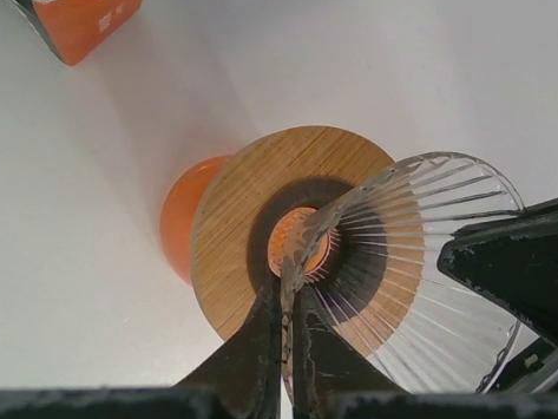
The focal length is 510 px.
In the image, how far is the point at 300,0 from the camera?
328 mm

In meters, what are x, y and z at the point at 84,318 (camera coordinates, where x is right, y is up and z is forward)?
(-0.114, -0.064, 0.297)

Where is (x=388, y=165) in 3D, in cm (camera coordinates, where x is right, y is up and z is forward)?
(3.9, 1.5, 17.8)

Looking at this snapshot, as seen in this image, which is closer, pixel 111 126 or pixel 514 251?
pixel 514 251

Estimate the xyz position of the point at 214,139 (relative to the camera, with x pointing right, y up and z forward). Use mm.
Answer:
(-40, 42, 316)

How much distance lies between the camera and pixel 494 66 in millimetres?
387

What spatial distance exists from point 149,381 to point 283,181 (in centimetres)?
20.3

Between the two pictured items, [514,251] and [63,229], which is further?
[63,229]

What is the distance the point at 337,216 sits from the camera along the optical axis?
0.18 m

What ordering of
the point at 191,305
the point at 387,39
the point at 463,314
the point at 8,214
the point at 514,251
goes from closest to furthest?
the point at 514,251
the point at 463,314
the point at 8,214
the point at 191,305
the point at 387,39

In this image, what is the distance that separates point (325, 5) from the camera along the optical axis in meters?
0.33

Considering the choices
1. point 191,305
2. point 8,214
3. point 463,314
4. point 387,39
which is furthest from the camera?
point 387,39

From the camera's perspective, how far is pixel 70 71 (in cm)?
28.5

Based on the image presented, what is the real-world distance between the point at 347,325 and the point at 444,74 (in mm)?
249

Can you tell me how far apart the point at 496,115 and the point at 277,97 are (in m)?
0.18

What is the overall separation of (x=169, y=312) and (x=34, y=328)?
0.08 m

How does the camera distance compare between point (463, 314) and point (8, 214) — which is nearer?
point (463, 314)

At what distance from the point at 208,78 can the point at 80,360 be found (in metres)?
0.18

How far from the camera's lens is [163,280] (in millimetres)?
312

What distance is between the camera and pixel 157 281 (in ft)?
1.02

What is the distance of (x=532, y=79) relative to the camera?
402mm

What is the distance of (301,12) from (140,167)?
142 millimetres

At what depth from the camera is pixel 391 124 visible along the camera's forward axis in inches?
14.15
